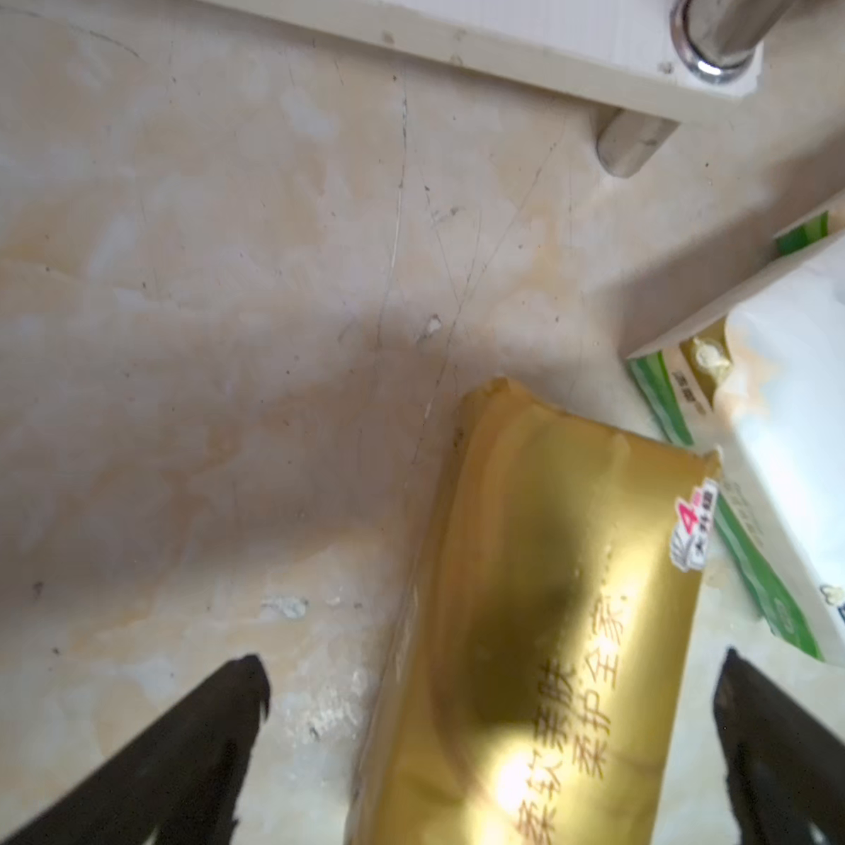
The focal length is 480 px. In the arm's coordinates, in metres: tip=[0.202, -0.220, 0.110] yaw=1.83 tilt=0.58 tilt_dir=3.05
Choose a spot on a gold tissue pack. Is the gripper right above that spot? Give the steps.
Gold tissue pack: at (539, 651)
Going straight down, the gripper lands at: (455, 627)
Offset right in the image ≈ 0.022 m
Offset up in the image ≈ -0.006 m
Image right, in the arm's axes = (cos(yaw), sin(yaw)) = (cos(1.83), sin(1.83)) = (-0.256, 0.967)
Image up, in the arm's axes = (-sin(yaw), cos(yaw)) = (-0.967, -0.256)
Move = offset right × image right + offset up × image up = 0.022 × (-0.256, 0.967) + (-0.006) × (-0.967, -0.256) = (0.000, 0.023) m
New position = tip + move = (0.202, -0.220) + (0.000, 0.023) = (0.202, -0.197) m
Distance to move = √(0.000² + 0.023²) = 0.023 m
Lined up (within 0.02 m)? 0.023 ≥ 0.02, so no
